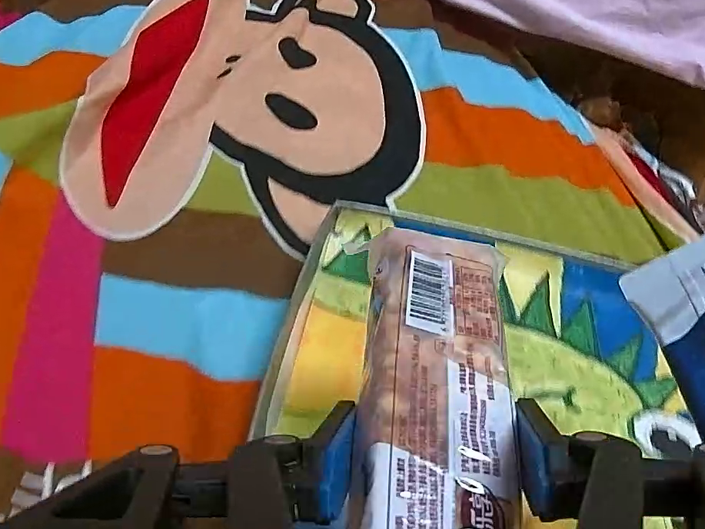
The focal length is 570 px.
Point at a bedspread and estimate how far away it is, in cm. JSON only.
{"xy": [7, 221], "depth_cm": 26.1}
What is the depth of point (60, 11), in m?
0.411
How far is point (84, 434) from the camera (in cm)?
20.4
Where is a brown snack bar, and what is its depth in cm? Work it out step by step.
Position in the image: (438, 359)
Endpoints: (359, 398), (513, 400)
Size in pixels = sqrt((513 - 359)^2 + (400 - 398)^2) = 154 px
Actual size: about 3.9 cm
Distance from the camera = focal length * actual size / size in pixels = 570 * 3.9 / 154 = 14.4 cm
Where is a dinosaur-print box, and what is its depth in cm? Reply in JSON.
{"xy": [584, 359], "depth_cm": 37.7}
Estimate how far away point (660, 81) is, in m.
0.841
